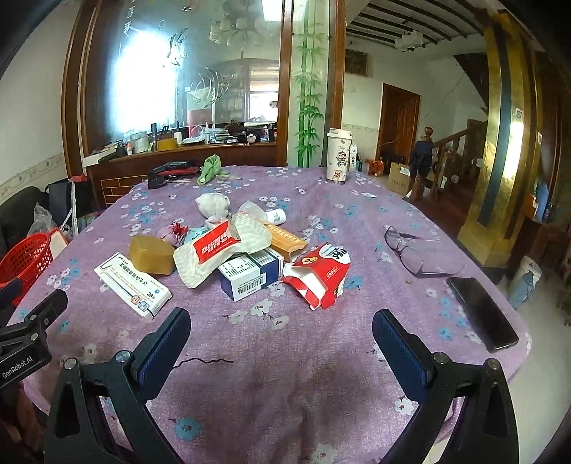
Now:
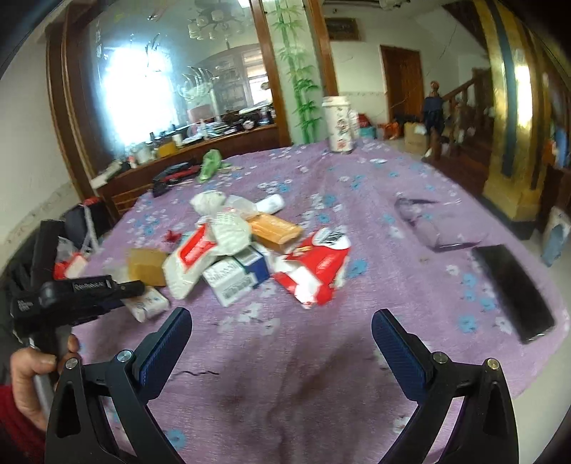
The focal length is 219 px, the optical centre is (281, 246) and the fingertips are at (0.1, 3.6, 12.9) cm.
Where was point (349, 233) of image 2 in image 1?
[346, 253]
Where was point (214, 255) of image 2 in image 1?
[234, 251]
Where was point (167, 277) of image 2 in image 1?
[178, 266]
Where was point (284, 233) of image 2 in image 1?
[293, 244]
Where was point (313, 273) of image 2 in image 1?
[322, 280]
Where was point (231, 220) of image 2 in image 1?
[249, 223]
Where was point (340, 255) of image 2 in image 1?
[344, 268]
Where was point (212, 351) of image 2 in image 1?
[225, 340]
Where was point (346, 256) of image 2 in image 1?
[347, 270]
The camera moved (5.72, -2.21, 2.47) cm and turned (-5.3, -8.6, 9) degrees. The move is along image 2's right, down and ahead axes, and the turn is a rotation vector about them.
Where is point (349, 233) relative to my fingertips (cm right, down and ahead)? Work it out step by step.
In image 1: (346, 253)
Lens distortion: small
Without the rotation = (346, 253) rotated by (5.3, 8.6, -9) degrees = (383, 219)
Disparity in x = 383 - 349 = 34 px
Pixels from centre = 383 - 281 = 102 px
Depth = (focal length * move right - pixels from centre * move ahead) / disparity = (219 * 5.72 - 102 * 2.47) / 34 = (1252.68 - 251.94) / 34 = 1000.74 / 34 = 29.4 cm
Right of the camera ~ 9.5 cm
Down from the camera ~ -1.8 cm
Offset = (right, down, depth) - fingertips = (9.5, -1.8, 29.4) - (0.1, 3.6, 12.9) = (9.4, -5.4, 16.5) cm
If I closed now, would that point be between the fingertips? no
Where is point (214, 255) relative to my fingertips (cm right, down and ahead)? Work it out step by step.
In image 1: (234, 251)
Lens distortion: small
Without the rotation = (234, 251) rotated by (5.3, 8.6, -9) degrees = (267, 235)
Disparity in x = 267 - 214 = 53 px
Pixels from centre = 267 - 281 = -14 px
Depth = (focal length * move right - pixels from centre * move ahead) / disparity = (219 * 5.72 - (-14) * 2.47) / 53 = (1252.68 - (-34.58)) / 53 = 1287.26 / 53 = 24.3 cm
Right of the camera ~ -7.6 cm
Down from the camera ~ 1.1 cm
Offset = (right, down, depth) - fingertips = (-7.6, 1.1, 24.3) - (0.1, 3.6, 12.9) = (-7.7, -2.5, 11.4) cm
If I closed now, would that point be between the fingertips? no
